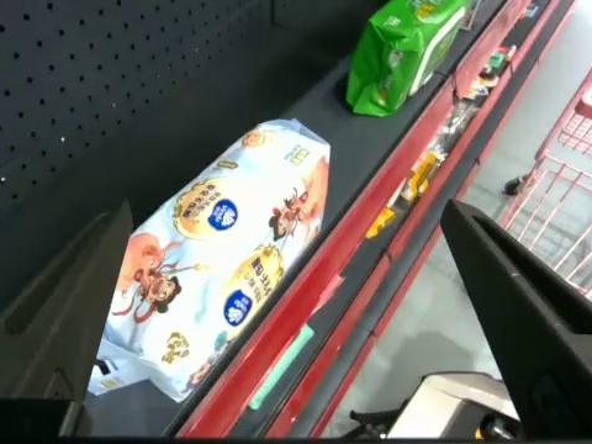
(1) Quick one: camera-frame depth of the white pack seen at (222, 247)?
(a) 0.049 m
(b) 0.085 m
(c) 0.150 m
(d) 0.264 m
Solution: (d) 0.264 m
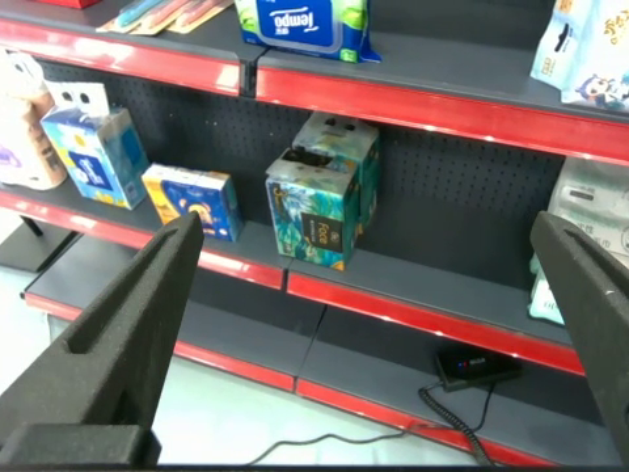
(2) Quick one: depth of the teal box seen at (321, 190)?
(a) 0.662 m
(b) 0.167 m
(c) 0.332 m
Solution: (a) 0.662 m
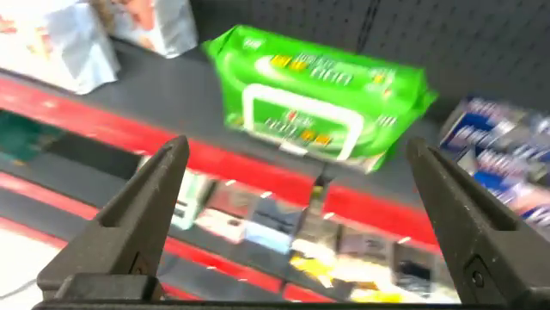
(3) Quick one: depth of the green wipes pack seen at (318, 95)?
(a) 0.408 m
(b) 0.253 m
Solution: (b) 0.253 m
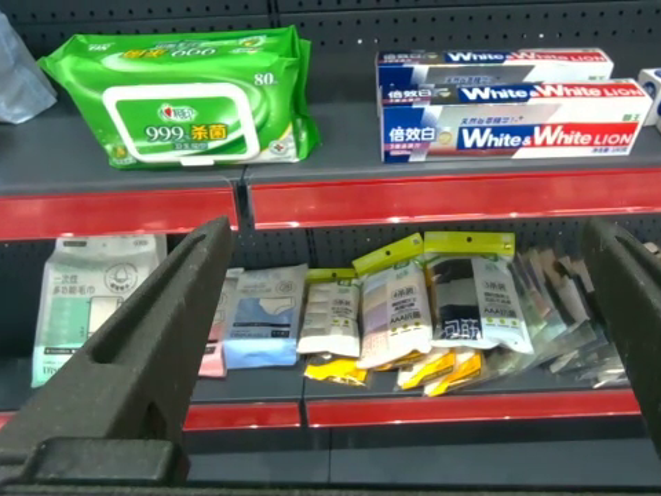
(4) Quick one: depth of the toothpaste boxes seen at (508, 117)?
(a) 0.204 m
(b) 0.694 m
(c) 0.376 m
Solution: (c) 0.376 m
